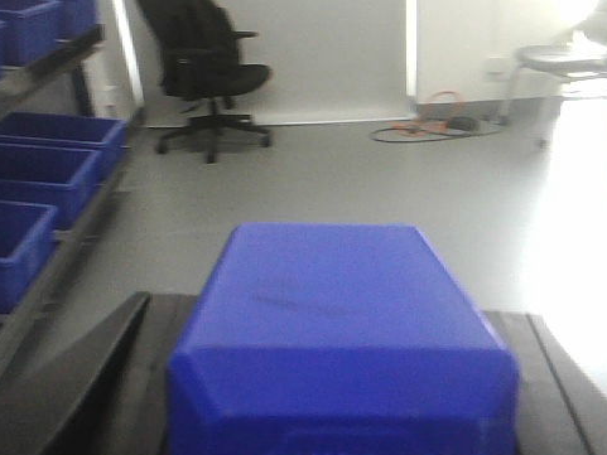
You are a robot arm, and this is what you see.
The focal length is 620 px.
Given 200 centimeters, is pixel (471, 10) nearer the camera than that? no
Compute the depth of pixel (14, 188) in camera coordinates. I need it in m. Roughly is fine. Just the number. 2.01
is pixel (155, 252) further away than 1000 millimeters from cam yes
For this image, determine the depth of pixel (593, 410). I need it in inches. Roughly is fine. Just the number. 3
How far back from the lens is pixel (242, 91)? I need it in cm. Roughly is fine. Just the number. 326
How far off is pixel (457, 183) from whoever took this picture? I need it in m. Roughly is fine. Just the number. 2.84
